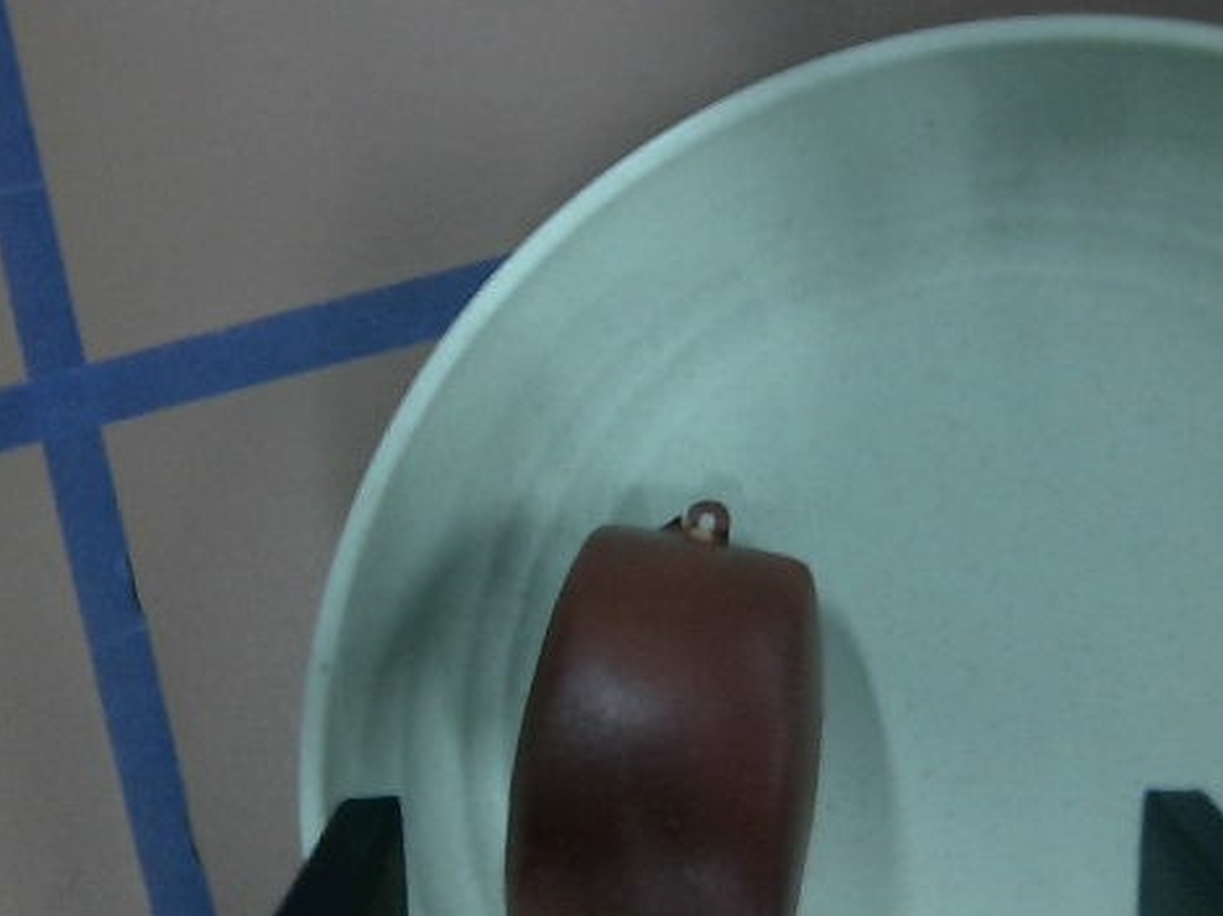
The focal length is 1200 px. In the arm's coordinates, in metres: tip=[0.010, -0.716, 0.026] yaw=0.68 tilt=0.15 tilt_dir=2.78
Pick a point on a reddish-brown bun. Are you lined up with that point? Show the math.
Reddish-brown bun: at (664, 763)
Where the gripper would land: (763, 821)
Offset right in the picture ~ -0.012 m
Offset up in the picture ~ 0.012 m
Picture right, in the arm's axes = (cos(yaw), sin(yaw)) = (cos(0.68), sin(0.68)) = (0.778, 0.629)
Picture up, in the arm's axes = (-sin(yaw), cos(yaw)) = (-0.629, 0.778)
Move = offset right * picture right + offset up * picture up = -0.012 * (0.778, 0.629) + 0.012 * (-0.629, 0.778) = (-0.017, 0.002) m
Goal = tip + move = (0.010, -0.716) + (-0.017, 0.002) = (-0.007, -0.714) m
Distance to move = sqrt((-0.017)**2 + 0.002**2) = 0.017 m
Lined up (within 0.02 m)? 0.017 < 0.02, so yes
